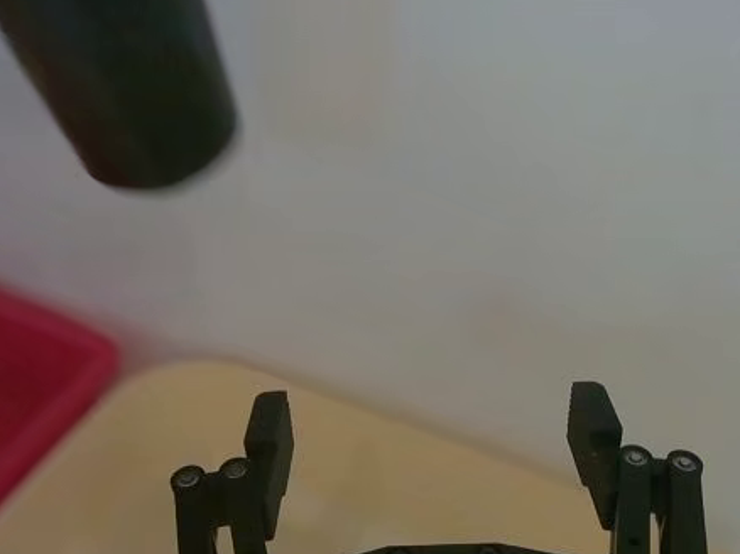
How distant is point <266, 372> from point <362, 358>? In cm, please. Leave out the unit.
5.9

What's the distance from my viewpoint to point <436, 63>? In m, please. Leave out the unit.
0.253

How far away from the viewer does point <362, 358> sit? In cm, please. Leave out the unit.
34.0

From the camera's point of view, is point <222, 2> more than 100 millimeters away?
Yes.

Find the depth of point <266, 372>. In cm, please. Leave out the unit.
36.6

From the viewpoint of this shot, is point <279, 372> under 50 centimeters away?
Yes.

